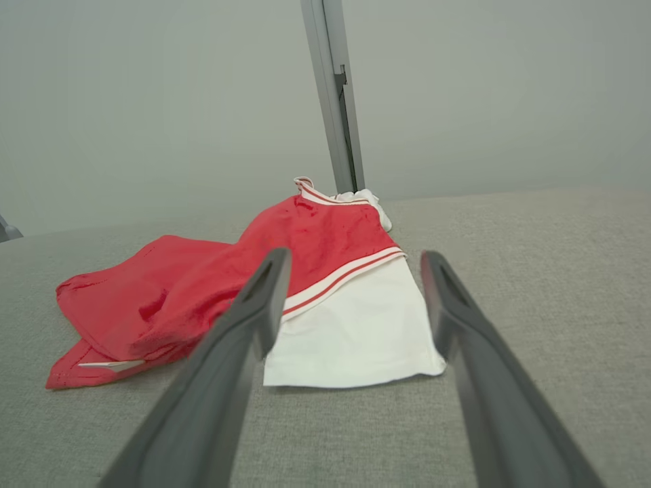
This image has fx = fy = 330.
<question>Give me the depth of point column 532, row 171.
1) 29.9 centimetres
2) 62.4 centimetres</question>
<answer>2)</answer>
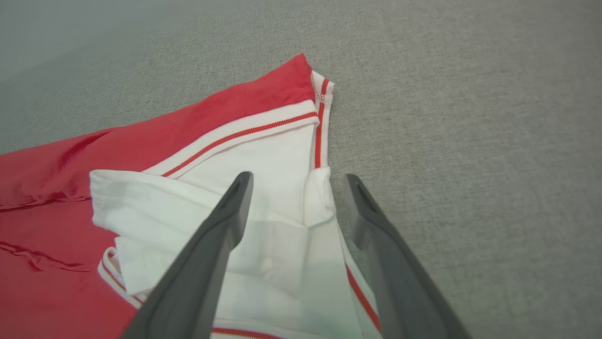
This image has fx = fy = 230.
<question>Give me the depth of point column 124, row 53.
1) 26.7 centimetres
2) 40.3 centimetres
3) 60.8 centimetres
4) 91.8 centimetres</question>
<answer>1)</answer>
